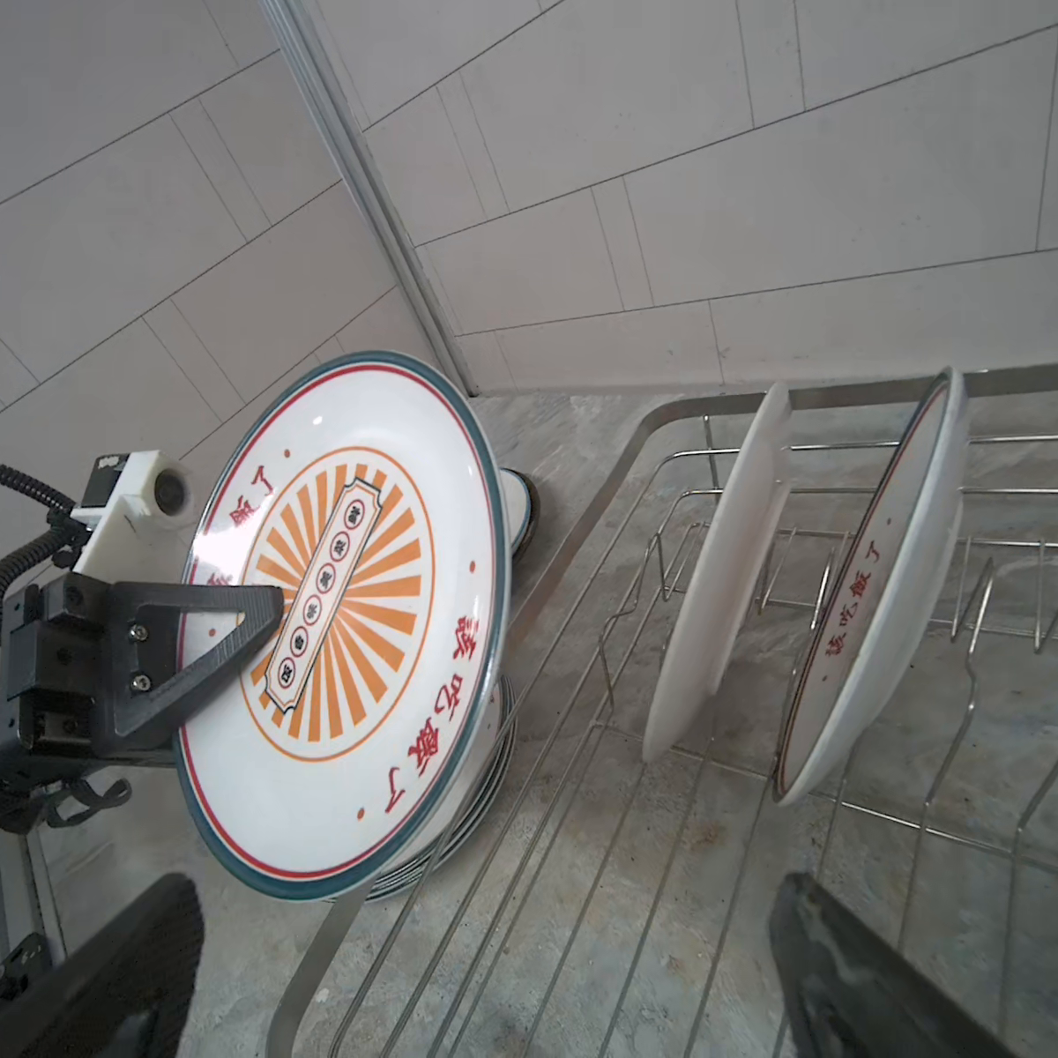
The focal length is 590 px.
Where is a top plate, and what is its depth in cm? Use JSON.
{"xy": [356, 497], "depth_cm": 22.3}
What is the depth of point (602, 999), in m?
0.283
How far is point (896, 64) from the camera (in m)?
0.393
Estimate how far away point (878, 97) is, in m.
0.409
